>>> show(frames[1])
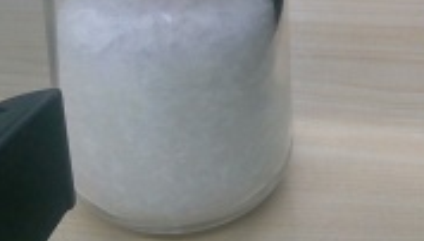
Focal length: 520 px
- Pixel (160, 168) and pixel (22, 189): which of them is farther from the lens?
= pixel (160, 168)
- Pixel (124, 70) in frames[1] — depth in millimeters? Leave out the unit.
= 114
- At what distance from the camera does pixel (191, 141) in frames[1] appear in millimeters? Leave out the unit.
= 121
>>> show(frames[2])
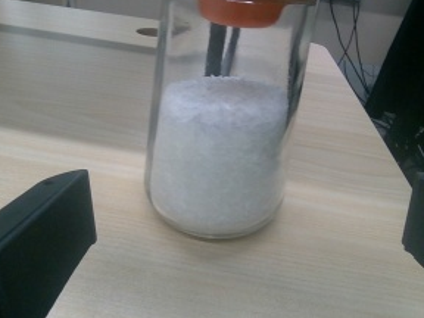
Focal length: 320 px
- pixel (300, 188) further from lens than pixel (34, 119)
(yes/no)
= no
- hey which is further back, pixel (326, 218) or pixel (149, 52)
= pixel (149, 52)
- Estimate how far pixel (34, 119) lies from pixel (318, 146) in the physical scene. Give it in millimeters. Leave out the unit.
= 190
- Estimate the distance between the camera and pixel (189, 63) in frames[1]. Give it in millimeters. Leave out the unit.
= 113
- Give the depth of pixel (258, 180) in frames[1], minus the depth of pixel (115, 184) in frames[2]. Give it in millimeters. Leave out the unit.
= -30
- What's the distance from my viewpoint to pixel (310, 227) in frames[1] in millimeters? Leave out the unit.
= 143
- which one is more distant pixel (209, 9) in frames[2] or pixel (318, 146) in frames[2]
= pixel (318, 146) in frames[2]
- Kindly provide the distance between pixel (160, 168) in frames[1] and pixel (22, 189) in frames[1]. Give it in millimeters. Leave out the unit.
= 47
